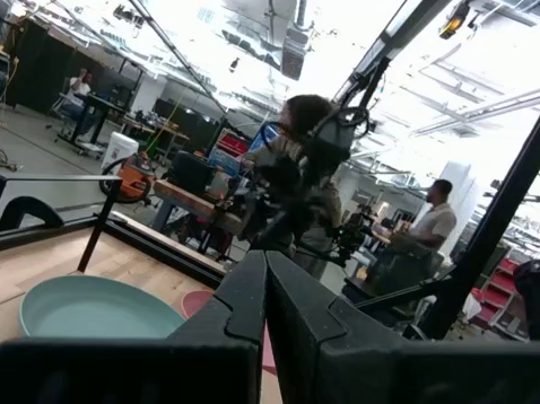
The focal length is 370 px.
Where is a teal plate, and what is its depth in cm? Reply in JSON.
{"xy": [76, 306], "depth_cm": 39.1}
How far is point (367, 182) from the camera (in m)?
4.645
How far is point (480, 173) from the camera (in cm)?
409.1
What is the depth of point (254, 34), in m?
4.728
